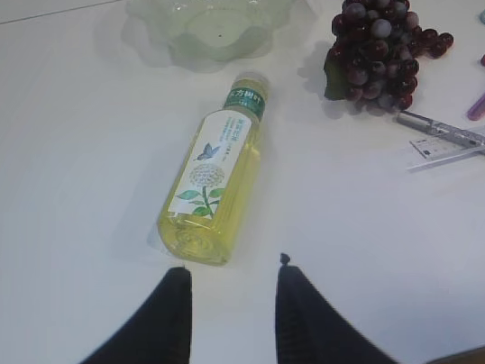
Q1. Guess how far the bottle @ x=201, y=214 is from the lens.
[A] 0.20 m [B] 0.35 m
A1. B

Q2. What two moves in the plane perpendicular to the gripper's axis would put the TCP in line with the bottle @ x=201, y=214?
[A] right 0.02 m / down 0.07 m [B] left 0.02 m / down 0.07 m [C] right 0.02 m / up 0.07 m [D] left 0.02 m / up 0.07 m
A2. B

